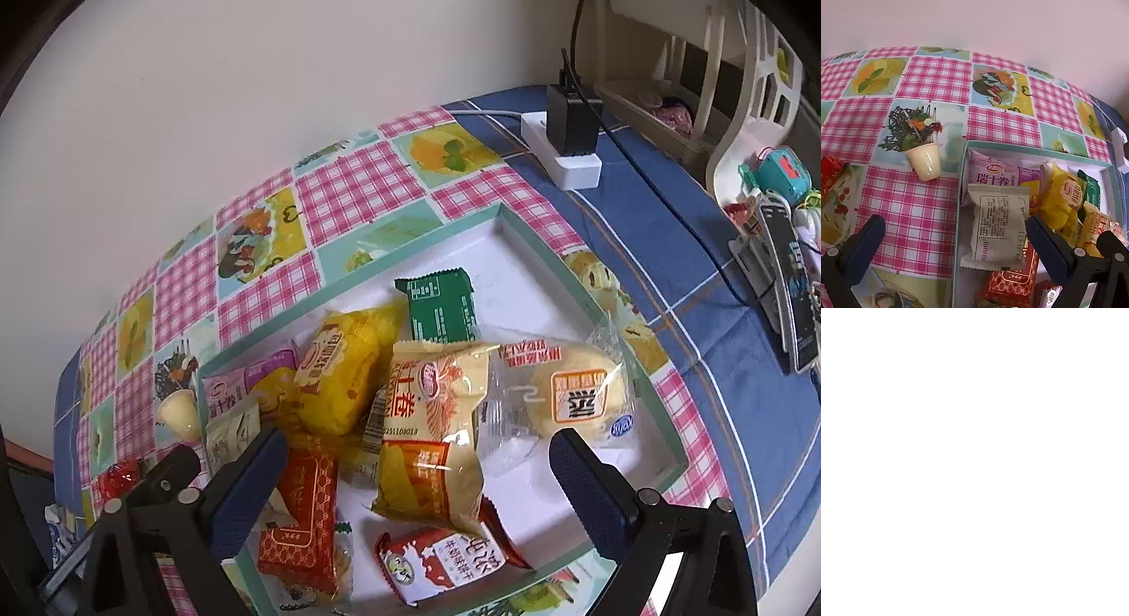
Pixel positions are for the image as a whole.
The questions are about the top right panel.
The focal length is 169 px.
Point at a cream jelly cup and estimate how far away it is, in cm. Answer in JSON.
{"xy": [924, 161], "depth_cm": 17.9}
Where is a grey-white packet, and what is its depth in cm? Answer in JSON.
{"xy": [998, 223], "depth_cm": 14.5}
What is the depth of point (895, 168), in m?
0.20
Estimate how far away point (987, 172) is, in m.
0.17
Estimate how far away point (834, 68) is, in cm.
27.1
